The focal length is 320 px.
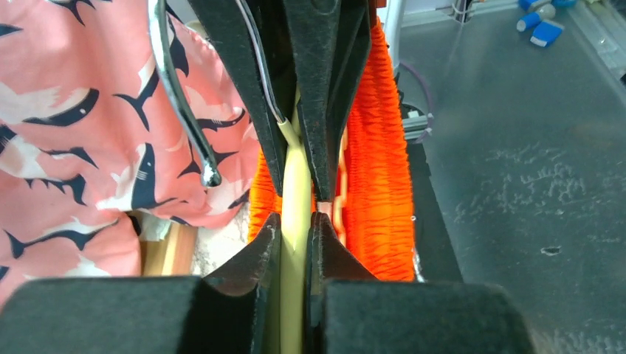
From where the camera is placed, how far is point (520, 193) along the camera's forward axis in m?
0.501

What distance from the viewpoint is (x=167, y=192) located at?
0.412 metres

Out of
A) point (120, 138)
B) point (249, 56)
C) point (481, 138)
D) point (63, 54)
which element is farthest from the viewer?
point (481, 138)

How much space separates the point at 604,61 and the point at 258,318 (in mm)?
817

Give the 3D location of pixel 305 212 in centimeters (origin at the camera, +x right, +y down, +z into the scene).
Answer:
(-0.4, 1.2, 12.0)

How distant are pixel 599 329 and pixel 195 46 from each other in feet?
1.997

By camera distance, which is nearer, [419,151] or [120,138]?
[120,138]

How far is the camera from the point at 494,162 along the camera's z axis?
20.95 inches

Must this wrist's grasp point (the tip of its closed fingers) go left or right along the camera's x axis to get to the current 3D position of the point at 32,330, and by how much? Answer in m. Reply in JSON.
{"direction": "left", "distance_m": 0.020}

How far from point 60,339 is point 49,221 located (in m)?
0.491

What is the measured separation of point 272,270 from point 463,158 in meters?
0.528

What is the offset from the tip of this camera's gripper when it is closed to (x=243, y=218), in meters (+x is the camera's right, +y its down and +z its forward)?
(-0.113, 0.044, 0.385)

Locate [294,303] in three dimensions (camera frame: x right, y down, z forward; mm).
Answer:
(-7, 41, 105)

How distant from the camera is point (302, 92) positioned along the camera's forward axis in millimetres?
107

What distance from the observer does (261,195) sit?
0.600ft

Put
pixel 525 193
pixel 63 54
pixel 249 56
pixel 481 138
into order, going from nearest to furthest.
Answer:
pixel 249 56 < pixel 63 54 < pixel 525 193 < pixel 481 138

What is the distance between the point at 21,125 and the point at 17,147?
0.195ft

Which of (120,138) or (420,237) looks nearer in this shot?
(120,138)

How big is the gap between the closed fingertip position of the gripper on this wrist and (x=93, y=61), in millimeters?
283

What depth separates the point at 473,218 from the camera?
491 mm

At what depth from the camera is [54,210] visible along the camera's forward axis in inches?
15.66

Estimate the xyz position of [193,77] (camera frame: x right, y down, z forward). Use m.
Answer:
(-0.139, -0.118, 0.361)

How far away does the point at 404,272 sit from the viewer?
191mm

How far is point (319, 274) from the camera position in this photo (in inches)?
3.14

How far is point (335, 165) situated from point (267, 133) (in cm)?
3.4

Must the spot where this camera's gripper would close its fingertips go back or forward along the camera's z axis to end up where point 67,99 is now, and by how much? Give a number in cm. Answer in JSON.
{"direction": "forward", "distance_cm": 14.4}
